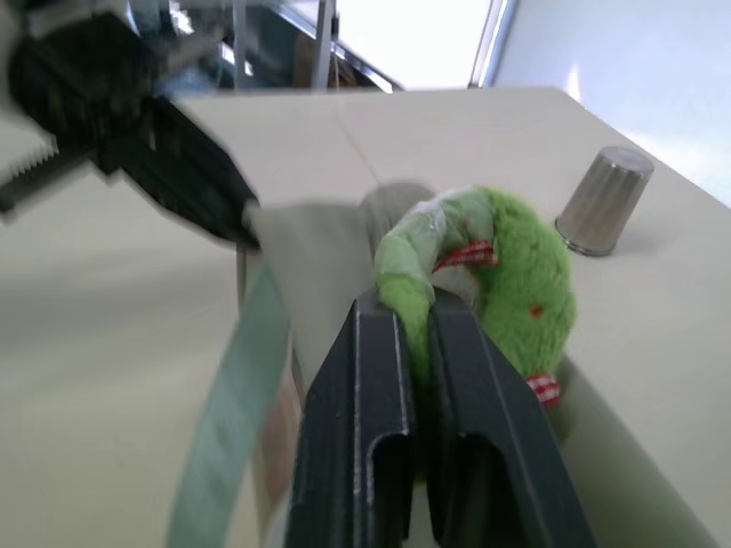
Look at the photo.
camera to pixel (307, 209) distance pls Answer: around 13.9 centimetres
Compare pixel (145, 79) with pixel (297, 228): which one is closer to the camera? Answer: pixel (297, 228)
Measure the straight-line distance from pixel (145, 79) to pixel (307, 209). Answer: around 8.7 centimetres
